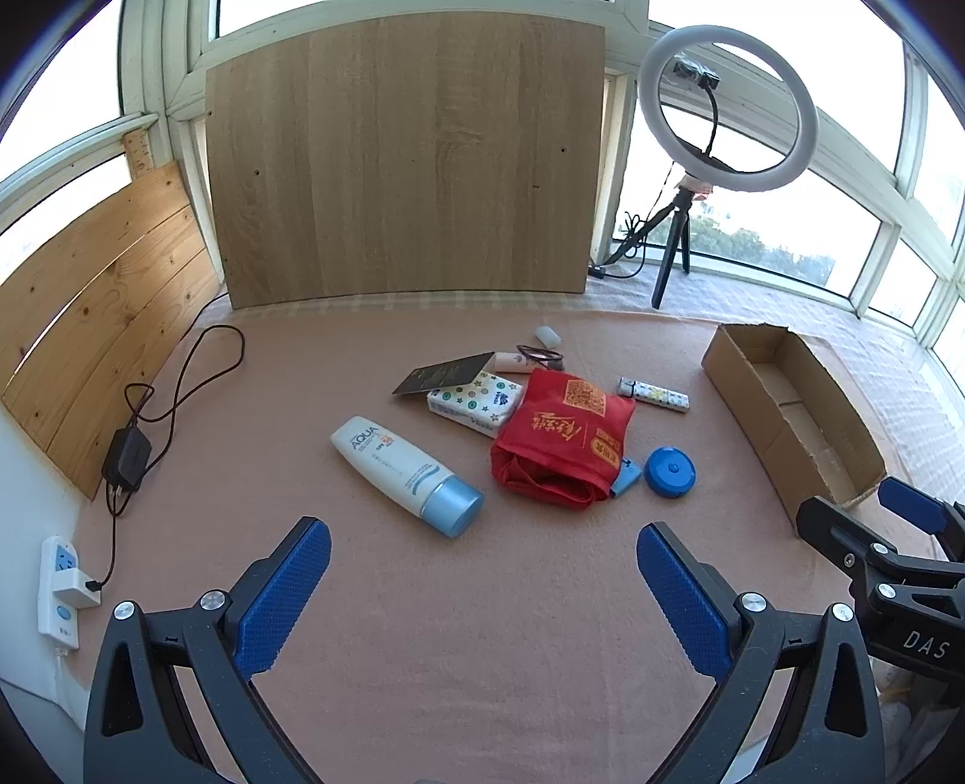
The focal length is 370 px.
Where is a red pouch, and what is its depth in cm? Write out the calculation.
Pixel: (558, 450)
Endpoints: (509, 419), (620, 463)
Span in the image = √((620 − 509)² + (463 − 419)²) = 119 px
Physical span ≈ 9.9 cm
Distance = focal length × physical span ÷ span in the image = 370 × 9.9 ÷ 119 = 30.8 cm
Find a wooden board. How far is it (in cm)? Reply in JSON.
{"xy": [414, 151], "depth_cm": 38.1}
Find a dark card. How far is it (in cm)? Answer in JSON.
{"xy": [460, 371], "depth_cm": 34.4}
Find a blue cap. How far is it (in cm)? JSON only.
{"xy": [453, 505], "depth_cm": 26.3}
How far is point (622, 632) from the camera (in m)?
0.224
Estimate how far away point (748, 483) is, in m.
0.306
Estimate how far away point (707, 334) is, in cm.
47.0
